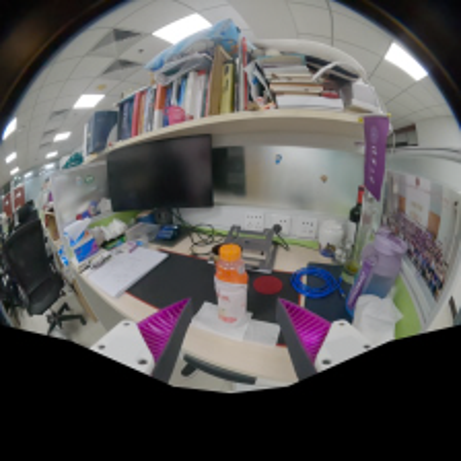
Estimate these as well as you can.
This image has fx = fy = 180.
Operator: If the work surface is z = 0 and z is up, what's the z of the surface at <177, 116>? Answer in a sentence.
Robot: Its height is 53.2 cm.
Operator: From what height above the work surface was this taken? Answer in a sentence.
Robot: The camera is at 35.3 cm.
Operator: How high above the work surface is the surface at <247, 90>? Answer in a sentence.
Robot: Its height is 59.4 cm.
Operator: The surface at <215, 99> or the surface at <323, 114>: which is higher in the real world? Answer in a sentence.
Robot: It's the surface at <215, 99>.
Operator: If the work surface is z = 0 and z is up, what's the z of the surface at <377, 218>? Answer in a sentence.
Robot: Its height is 21.2 cm.
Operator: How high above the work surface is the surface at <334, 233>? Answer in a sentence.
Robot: It's 11.5 cm up.
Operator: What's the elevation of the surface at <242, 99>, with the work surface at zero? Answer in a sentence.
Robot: Its height is 55.4 cm.
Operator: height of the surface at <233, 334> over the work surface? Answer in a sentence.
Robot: Its height is 0.0 cm.
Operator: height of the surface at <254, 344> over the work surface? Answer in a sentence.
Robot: Its height is 0.0 cm.
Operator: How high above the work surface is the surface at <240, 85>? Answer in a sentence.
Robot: It's 61.5 cm up.
